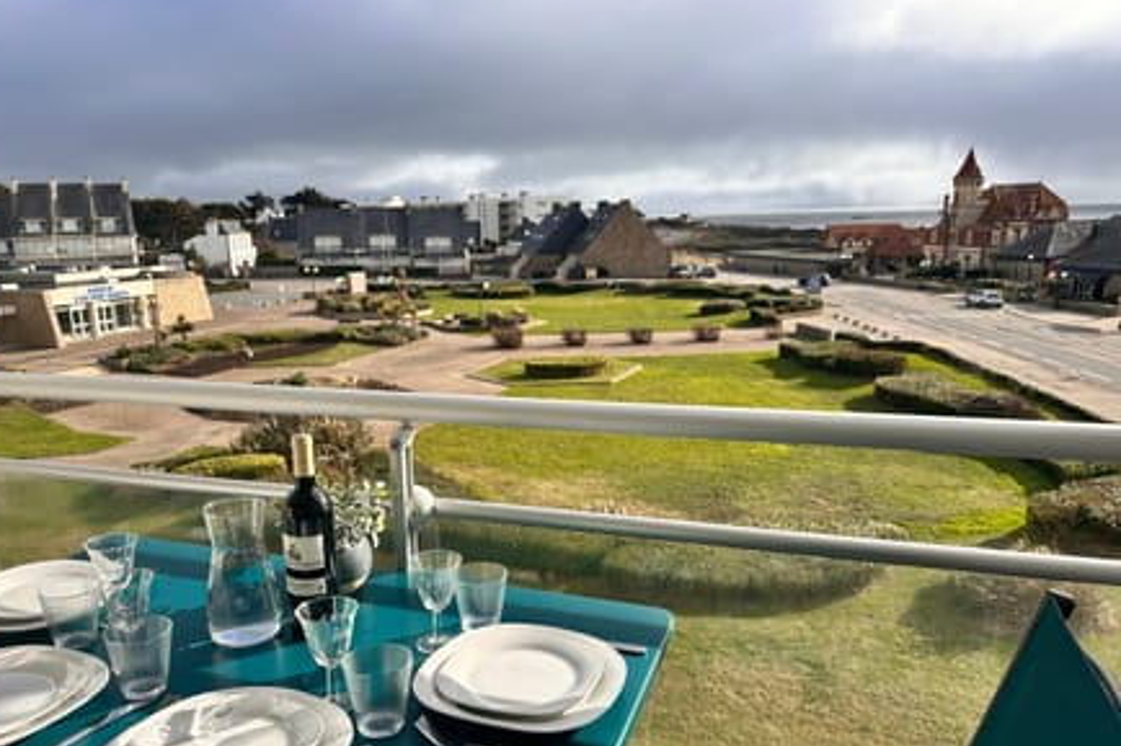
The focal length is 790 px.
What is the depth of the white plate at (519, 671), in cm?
86.7
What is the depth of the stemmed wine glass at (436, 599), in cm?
107.0
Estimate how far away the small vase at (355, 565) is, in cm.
116.4
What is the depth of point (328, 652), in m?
0.900
